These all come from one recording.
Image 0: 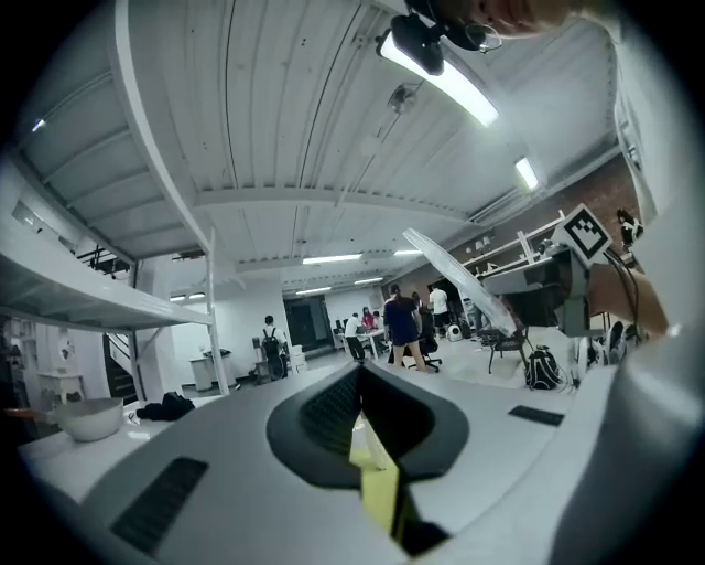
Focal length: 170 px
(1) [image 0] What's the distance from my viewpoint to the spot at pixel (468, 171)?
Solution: I'd estimate 201 centimetres.
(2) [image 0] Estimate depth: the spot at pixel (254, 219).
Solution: I'd say 207 centimetres.
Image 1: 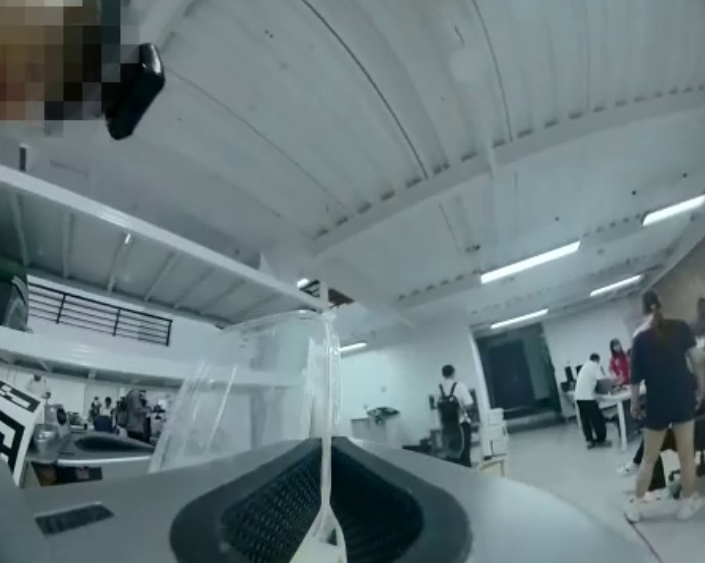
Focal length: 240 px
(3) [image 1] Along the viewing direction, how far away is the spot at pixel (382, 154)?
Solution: About 170 centimetres from the camera.
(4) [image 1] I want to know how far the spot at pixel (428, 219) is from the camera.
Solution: Roughly 235 centimetres.
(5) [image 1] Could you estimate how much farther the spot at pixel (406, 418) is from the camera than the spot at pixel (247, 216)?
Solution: That's about 225 centimetres.
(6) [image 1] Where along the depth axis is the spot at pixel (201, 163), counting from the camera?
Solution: Roughly 146 centimetres from the viewpoint.
